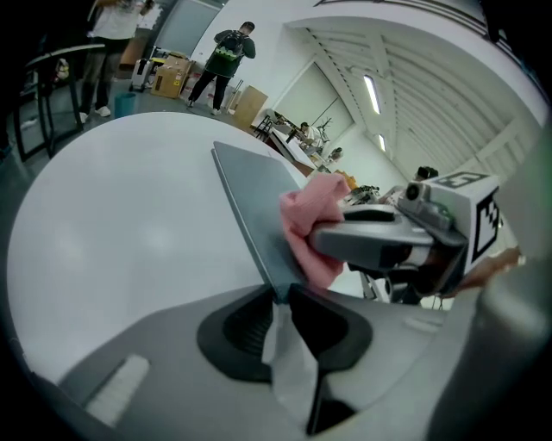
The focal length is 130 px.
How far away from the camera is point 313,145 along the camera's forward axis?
125.76 inches

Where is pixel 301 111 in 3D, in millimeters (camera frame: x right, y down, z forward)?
(755, -3701, 3623)

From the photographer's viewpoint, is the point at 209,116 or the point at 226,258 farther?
the point at 209,116

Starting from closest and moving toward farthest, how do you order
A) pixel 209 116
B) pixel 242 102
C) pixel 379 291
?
1. pixel 379 291
2. pixel 209 116
3. pixel 242 102

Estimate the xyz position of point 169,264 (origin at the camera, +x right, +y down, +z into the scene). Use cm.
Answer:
(-7.9, 3.3, 7.5)

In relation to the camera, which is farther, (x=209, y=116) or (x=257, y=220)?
(x=209, y=116)

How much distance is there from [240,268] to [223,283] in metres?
0.020

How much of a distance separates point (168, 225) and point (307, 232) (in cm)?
11.7

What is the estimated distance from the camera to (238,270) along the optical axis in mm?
107

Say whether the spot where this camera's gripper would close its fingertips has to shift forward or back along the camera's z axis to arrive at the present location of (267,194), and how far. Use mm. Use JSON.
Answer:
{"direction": "forward", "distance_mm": 71}

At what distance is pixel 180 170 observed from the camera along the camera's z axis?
12.0 cm

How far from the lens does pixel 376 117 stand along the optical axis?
127.55 inches

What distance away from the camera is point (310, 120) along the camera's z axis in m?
4.065

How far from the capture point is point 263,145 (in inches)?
12.21

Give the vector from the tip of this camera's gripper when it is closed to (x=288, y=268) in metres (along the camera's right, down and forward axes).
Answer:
(0.002, -0.001, 0.024)

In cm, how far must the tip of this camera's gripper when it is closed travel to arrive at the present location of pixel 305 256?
2.7

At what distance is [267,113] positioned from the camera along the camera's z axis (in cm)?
297.7

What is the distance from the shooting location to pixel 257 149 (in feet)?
0.908

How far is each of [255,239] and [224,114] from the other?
3187mm

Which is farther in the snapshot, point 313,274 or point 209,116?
point 209,116

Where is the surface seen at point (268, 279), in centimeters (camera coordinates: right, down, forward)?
(-1.0, 5.7, 11.6)

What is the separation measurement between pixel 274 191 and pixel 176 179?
131 mm

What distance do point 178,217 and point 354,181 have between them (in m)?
6.977

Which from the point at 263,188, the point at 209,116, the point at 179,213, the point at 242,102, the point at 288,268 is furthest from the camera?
the point at 242,102

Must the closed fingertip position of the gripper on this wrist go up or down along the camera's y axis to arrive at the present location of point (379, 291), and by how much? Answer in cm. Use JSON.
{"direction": "down", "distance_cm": 49.9}

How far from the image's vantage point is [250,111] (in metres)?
2.772

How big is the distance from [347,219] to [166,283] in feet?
0.572
